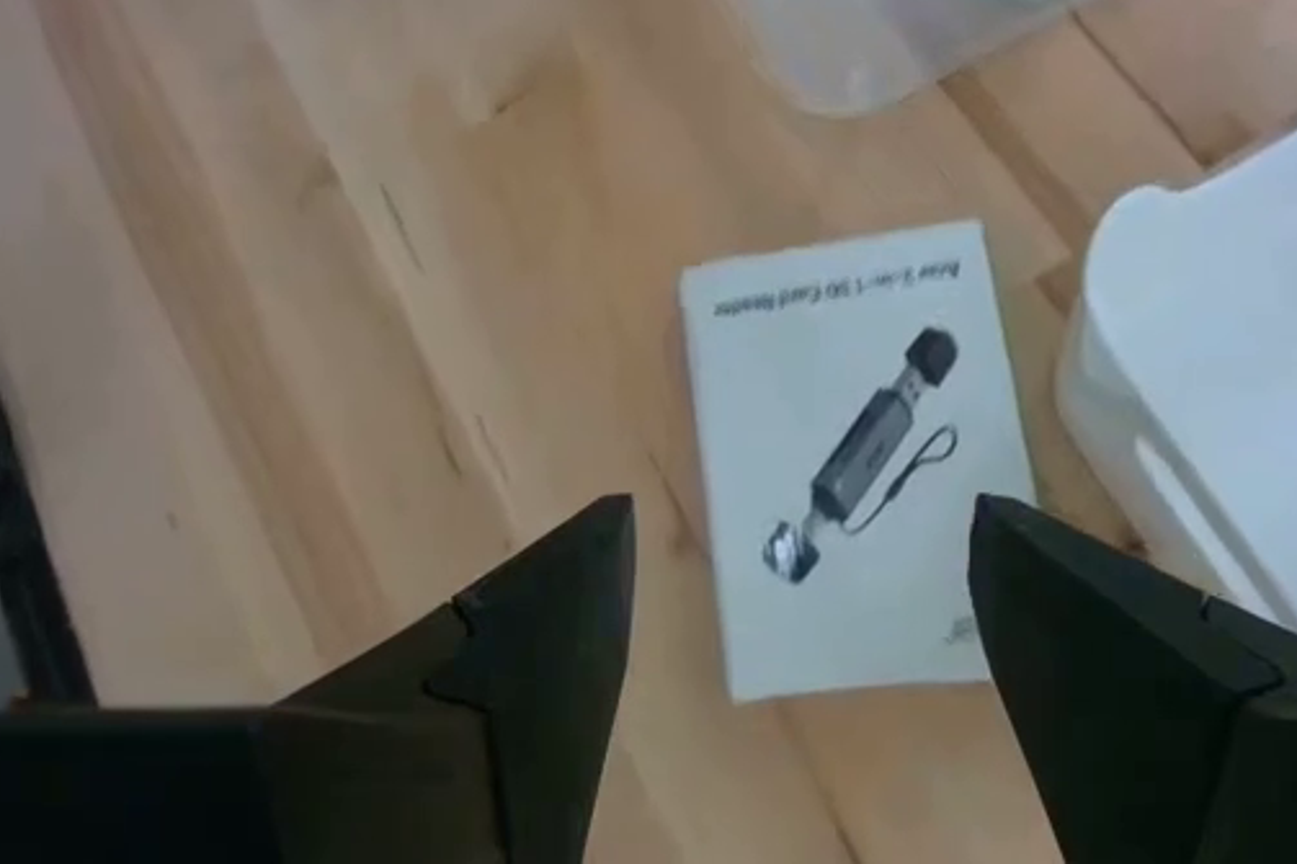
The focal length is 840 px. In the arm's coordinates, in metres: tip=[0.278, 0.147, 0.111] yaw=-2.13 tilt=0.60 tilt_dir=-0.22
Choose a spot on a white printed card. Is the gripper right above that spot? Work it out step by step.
White printed card: at (852, 460)
Spot straight below the gripper: (875, 559)
Offset right in the picture ~ -0.005 m
Offset up in the picture ~ 0.025 m
Picture right, in the arm's axes = (cos(yaw), sin(yaw)) = (cos(-2.13), sin(-2.13)) = (-0.531, -0.848)
Picture up, in the arm's axes = (-sin(yaw), cos(yaw)) = (0.848, -0.531)
Move = offset right * picture right + offset up * picture up = -0.005 * (-0.531, -0.848) + 0.025 * (0.848, -0.531) = (0.024, -0.009) m
Target = tip + move = (0.278, 0.147) + (0.024, -0.009) = (0.302, 0.138) m
Distance to move = sqrt(0.024**2 + (-0.009)**2) = 0.026 m
Lined up (within 0.02 m)? 0.026 >= 0.02, so no
